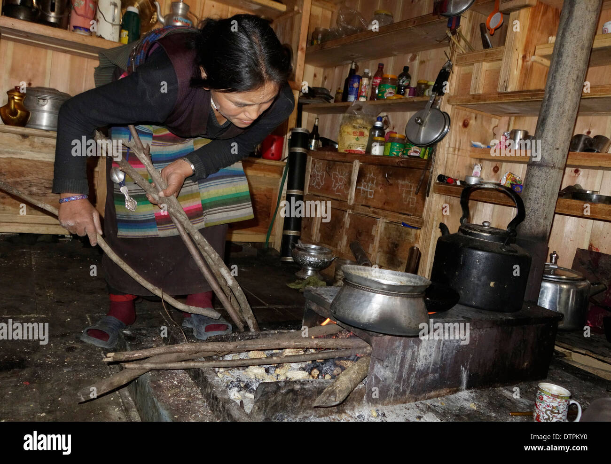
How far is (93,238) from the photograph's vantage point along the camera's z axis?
61.5 inches

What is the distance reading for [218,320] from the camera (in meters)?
2.01

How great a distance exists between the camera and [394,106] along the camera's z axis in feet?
11.7

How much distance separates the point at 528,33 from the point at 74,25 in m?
3.17

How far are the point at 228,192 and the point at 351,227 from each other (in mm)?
1840

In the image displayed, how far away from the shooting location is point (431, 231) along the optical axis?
3.00 meters

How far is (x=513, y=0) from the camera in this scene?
2.61 meters

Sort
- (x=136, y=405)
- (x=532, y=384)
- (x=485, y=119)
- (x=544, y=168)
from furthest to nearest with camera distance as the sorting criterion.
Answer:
(x=485, y=119), (x=544, y=168), (x=532, y=384), (x=136, y=405)

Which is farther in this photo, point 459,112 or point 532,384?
point 459,112

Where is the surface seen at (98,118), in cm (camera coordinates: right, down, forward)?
(-73, -40, 154)

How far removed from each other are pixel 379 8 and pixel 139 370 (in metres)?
3.92

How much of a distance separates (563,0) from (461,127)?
0.89 meters

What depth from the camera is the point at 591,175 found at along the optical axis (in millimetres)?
2705

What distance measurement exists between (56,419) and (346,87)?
11.7 feet

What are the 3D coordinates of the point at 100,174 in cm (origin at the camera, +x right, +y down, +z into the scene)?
(-165, -47, 351)

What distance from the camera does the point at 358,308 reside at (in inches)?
54.5

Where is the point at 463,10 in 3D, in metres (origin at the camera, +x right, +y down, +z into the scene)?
(0.98, -1.38, 2.72)

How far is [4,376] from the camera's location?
1.52 metres

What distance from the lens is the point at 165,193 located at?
172 centimetres

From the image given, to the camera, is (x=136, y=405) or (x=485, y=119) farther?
(x=485, y=119)
